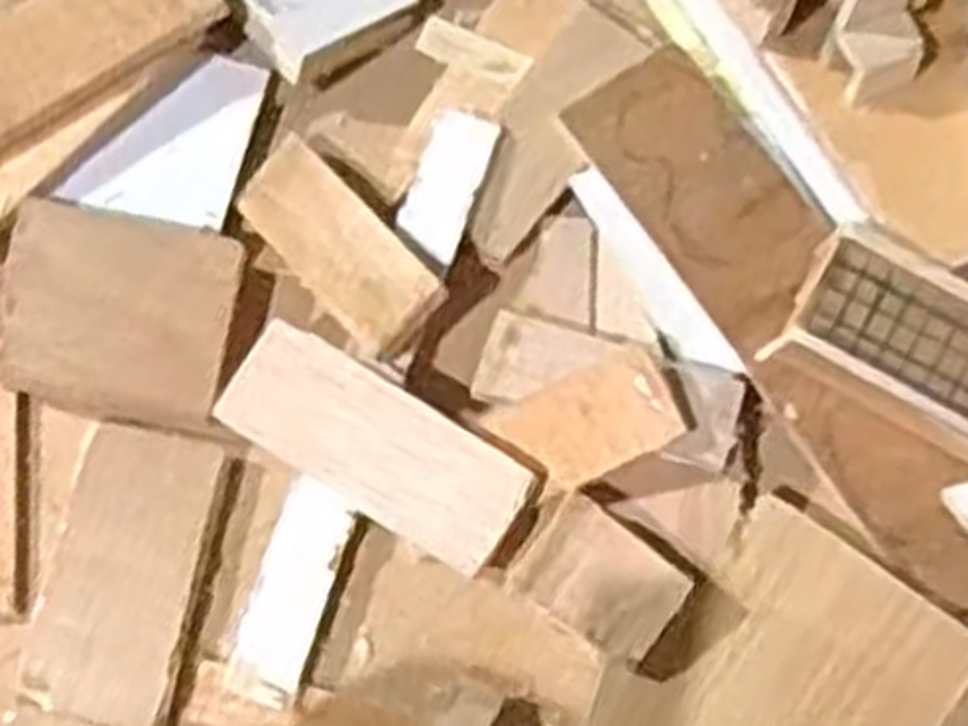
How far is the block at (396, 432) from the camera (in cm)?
44.2
